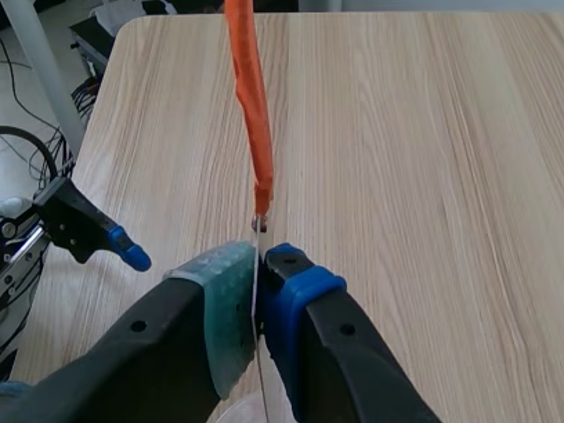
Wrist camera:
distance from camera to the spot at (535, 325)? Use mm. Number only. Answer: 405
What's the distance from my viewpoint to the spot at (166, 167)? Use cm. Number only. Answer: 53.4
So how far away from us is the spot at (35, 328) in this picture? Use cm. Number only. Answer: 42.6
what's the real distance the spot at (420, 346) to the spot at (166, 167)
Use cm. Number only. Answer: 29.2
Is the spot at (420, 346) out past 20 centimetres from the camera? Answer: yes
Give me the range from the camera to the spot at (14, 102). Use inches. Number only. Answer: 75.5
